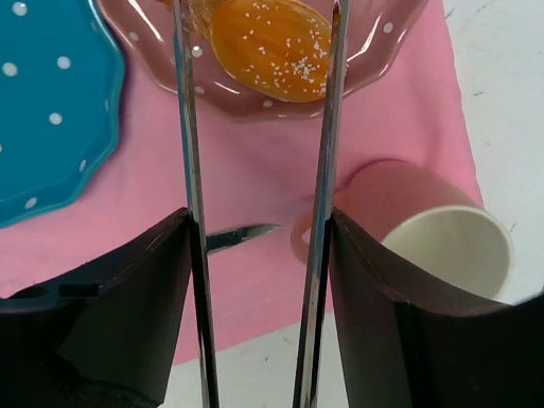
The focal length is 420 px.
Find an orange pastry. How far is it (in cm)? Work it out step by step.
Position in the image: (269, 39)
Edges: (210, 40), (328, 51)
Span in the image = √((328 − 210)² + (51 − 40)²) = 119 px
Real span ≈ 6.5 cm
Distance from the camera = focal length × real span ÷ span in the image = 420 × 6.5 ÷ 119 = 22.9 cm
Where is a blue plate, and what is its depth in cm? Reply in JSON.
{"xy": [31, 64], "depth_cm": 25.2}
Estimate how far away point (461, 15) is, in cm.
27.5
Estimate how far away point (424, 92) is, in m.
0.28
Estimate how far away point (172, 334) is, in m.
0.12
